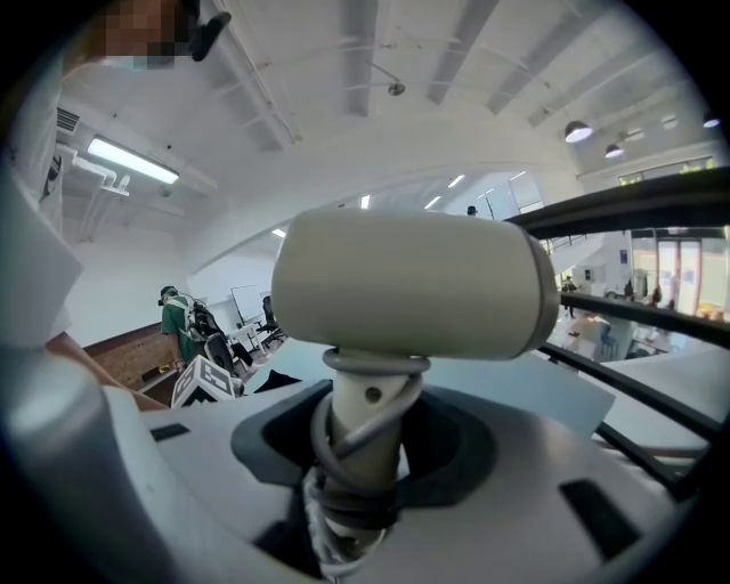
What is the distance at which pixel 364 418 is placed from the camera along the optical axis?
75 millimetres

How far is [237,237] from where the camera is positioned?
234.1 centimetres

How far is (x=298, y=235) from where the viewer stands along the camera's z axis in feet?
0.246

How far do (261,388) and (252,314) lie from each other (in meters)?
4.503

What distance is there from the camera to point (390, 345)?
7.7 centimetres

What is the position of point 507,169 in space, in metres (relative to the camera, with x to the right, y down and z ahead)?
(3.031, -2.682, 2.606)

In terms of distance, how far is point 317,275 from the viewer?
0.234 ft

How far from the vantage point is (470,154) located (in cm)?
250.4

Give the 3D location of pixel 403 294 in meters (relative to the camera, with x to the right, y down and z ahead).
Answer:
(0.015, 0.001, 0.068)

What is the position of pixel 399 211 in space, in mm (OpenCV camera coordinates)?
(16, -40, 79)

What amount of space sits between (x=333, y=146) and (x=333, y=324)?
10.850ft

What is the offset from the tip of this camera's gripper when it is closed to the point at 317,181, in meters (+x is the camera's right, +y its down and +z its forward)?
(-0.752, -1.785, 2.238)

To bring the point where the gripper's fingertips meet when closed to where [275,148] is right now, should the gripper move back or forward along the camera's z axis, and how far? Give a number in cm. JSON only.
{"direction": "forward", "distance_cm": 205.9}

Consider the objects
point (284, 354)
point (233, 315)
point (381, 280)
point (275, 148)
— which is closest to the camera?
point (381, 280)

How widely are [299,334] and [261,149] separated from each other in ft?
11.569

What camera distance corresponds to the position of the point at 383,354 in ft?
0.260

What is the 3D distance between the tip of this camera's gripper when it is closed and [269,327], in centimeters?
474.7

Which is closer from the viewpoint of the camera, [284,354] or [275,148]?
[284,354]

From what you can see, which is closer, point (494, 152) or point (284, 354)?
point (284, 354)

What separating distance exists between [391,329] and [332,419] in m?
0.062

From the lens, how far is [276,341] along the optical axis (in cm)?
428.4

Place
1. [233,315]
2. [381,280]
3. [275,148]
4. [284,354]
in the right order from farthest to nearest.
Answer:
[233,315] → [275,148] → [284,354] → [381,280]

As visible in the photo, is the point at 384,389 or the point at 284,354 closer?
the point at 384,389

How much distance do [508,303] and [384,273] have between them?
0.057 metres

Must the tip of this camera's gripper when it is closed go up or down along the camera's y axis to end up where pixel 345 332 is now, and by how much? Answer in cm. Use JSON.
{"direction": "up", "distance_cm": 3.5}

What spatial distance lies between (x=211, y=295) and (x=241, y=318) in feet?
3.065

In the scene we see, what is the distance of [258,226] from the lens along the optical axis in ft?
7.694
